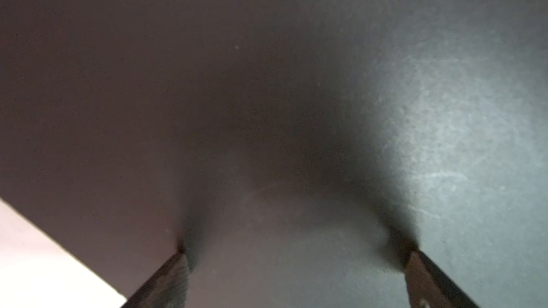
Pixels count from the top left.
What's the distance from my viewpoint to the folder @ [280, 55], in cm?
Approximately 6.5 centimetres.

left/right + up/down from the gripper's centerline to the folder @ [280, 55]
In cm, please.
The move is 0.2 centimetres to the left and 7.2 centimetres up.

